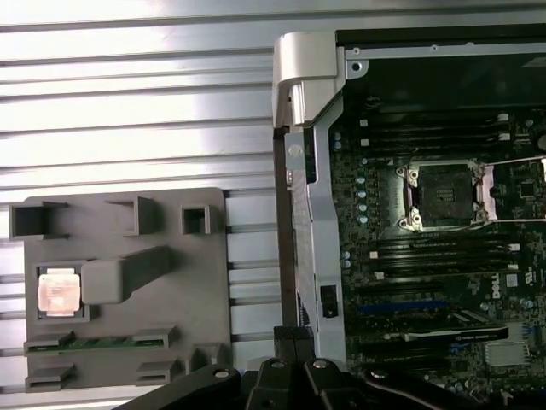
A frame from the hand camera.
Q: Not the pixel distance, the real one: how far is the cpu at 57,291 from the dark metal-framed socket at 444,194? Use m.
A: 0.419 m
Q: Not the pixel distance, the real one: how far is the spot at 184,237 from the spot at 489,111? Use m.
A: 0.356 m
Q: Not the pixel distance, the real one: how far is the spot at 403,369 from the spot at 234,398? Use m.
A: 0.312 m
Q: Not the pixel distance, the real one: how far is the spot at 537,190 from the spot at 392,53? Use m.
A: 0.274 m
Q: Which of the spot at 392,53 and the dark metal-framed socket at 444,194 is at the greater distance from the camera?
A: the dark metal-framed socket at 444,194
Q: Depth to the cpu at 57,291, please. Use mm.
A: 349 mm
